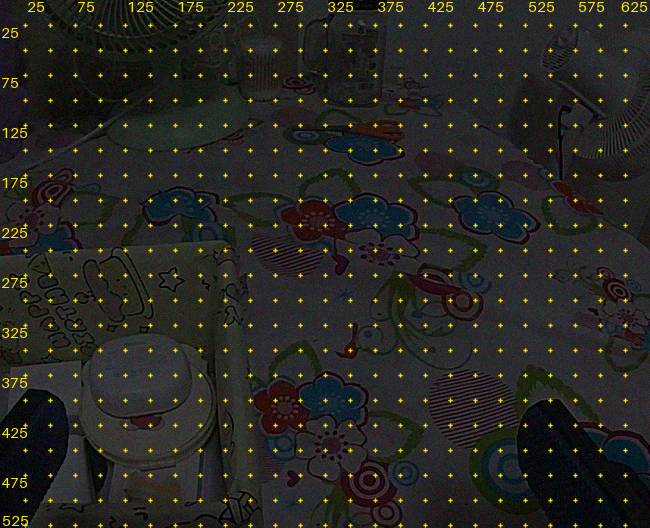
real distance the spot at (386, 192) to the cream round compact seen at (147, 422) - 33.0 centimeters.
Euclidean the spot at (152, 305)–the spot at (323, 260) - 16.2 centimeters.
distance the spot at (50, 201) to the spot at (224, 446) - 36.4 centimeters.
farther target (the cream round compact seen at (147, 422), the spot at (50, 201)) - The spot at (50, 201).
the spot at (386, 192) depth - 50.9 centimeters.
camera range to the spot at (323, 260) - 41.6 centimeters.
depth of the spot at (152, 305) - 28.6 centimeters.
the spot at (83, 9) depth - 42.2 centimeters.
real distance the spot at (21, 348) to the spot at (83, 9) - 31.8 centimeters.
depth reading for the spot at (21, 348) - 28.6 centimeters.
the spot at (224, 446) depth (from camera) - 22.1 centimeters.
